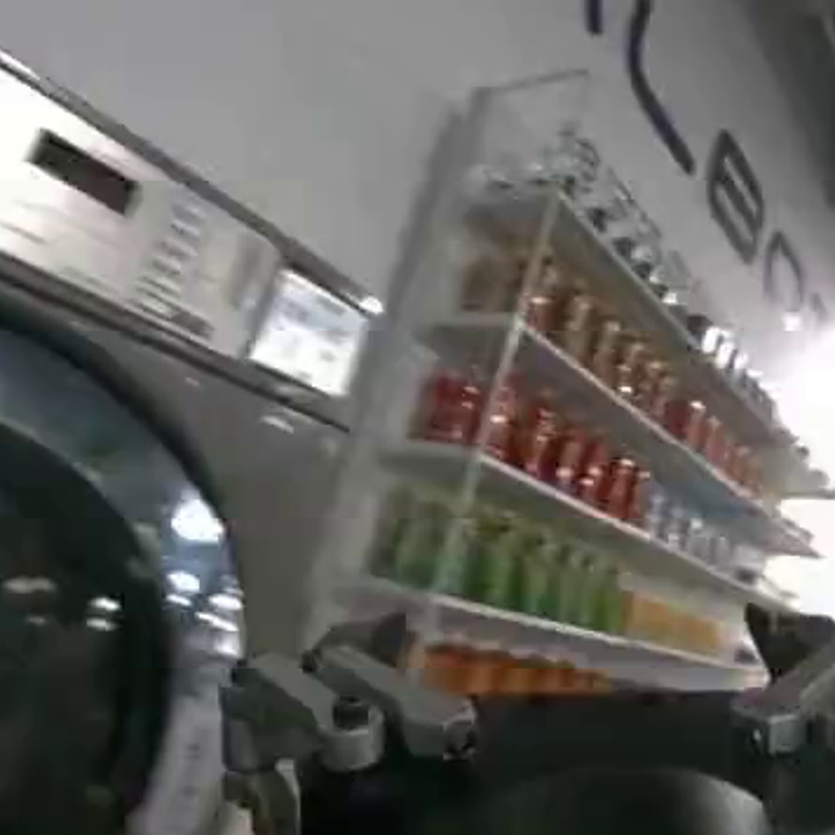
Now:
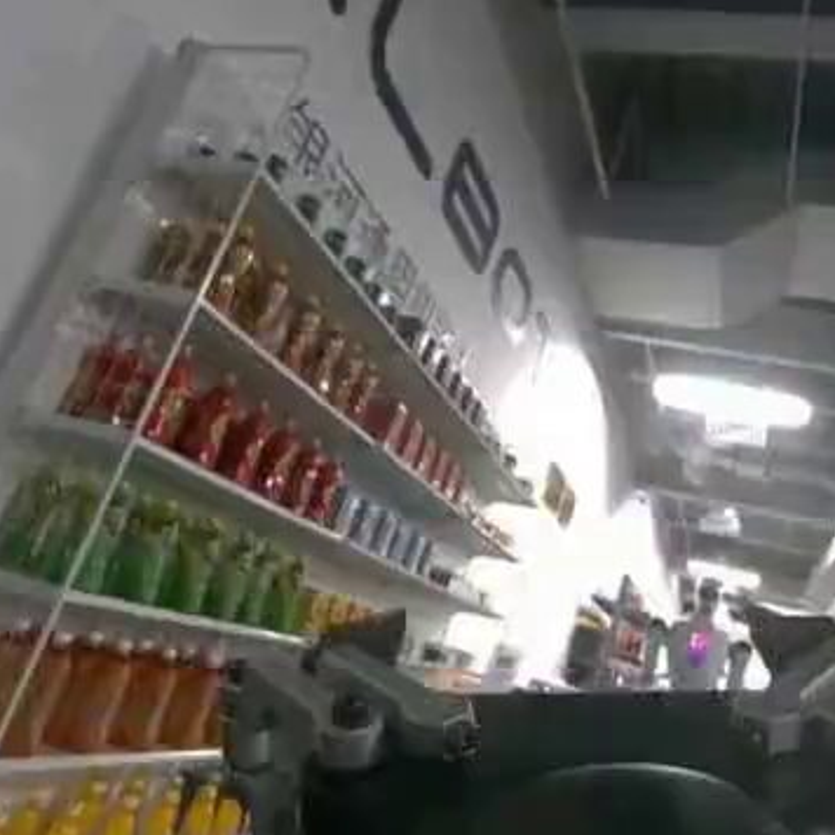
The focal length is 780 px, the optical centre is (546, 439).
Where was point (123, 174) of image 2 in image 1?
[442, 219]
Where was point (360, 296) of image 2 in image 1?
[651, 299]
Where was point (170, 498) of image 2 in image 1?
[506, 508]
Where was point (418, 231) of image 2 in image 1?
[686, 229]
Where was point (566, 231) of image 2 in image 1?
[832, 204]
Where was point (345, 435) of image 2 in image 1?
[649, 437]
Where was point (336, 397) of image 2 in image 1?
[639, 401]
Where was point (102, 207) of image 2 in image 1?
[424, 253]
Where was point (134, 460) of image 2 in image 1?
[477, 475]
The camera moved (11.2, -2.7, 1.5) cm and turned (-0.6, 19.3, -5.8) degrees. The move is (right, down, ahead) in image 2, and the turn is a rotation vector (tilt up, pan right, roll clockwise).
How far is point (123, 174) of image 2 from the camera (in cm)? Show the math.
Match in image 1: (442, 219)
Lens distortion: small
Without the rotation = (442, 219) rotated by (0.6, -19.3, 5.8) degrees = (177, 162)
Parallax in x = 177 − 123 = 54 px
Pixels from centre = 177 − 546 = -369 px
Depth = (focal length × move right − pixels from centre × move ahead) ÷ parallax = (780 × 11.2 − (-369) × 1.5) ÷ 54 = (8736 − (-553.5)) ÷ 54 = 9289.5 ÷ 54 = 172.0 cm
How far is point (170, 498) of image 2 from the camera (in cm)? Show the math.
Match in image 1: (506, 508)
Lens distortion: small
Without the rotation = (506, 508) rotated by (0.6, -19.3, 5.8) degrees = (221, 486)
Parallax in x = 221 − 170 = 51 px
Pixels from centre = 221 − 546 = -325 px
Depth = (focal length × move right − pixels from centre × move ahead) ÷ parallax = (780 × 11.2 − (-325) × 1.5) ÷ 51 = (8736 − (-487.5)) ÷ 51 = 9223.5 ÷ 51 = 180.9 cm
